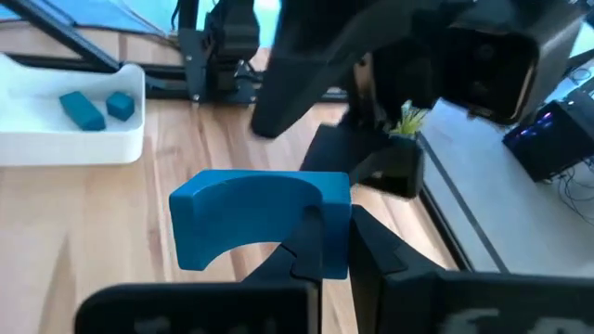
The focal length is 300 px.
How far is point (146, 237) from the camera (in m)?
0.404
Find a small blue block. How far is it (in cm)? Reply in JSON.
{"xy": [121, 102], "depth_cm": 46.6}
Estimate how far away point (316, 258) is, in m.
0.068
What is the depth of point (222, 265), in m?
0.419
